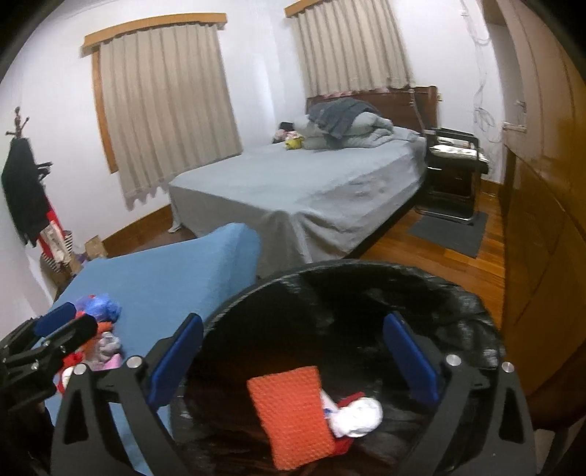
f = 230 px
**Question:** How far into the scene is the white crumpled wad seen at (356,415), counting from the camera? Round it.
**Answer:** 21 centimetres

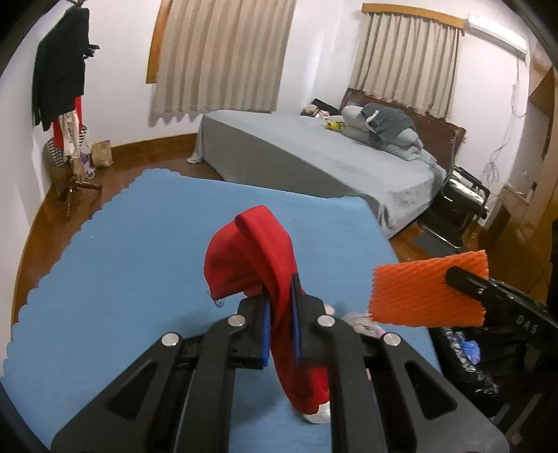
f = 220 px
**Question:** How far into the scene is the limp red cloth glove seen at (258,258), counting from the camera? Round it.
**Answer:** 9 centimetres

